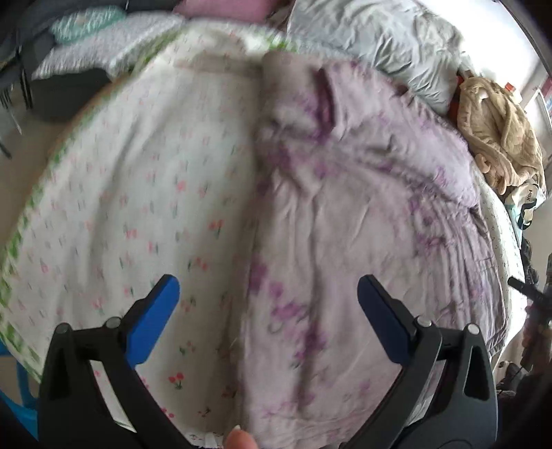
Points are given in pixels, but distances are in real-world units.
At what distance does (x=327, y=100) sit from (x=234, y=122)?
0.138m

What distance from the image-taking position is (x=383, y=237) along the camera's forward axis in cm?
21.8

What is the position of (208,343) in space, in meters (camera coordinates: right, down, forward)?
(-0.050, 0.105, 0.153)

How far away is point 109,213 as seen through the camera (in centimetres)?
18.5

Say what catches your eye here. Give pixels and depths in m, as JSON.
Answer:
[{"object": "white cherry-print bedspread", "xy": [144, 179], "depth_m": 0.210}, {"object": "lilac floral garment", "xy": [363, 213], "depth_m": 0.222}]

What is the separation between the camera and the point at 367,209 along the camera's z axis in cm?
22.7

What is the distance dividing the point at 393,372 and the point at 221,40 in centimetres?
62.3

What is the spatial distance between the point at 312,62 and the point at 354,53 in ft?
1.435

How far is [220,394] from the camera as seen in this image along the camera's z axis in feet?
0.435

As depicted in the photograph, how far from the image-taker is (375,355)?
170mm

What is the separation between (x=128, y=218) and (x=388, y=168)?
347 mm

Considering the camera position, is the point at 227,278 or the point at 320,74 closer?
the point at 227,278

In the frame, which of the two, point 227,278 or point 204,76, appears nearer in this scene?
point 227,278

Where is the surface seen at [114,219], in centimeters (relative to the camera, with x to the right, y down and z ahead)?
(-16.2, 0.0, 18.3)

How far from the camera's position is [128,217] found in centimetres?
18.7

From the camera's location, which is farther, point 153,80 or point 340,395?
point 153,80

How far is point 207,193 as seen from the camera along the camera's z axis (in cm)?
21.9

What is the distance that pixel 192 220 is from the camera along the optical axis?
0.661 feet
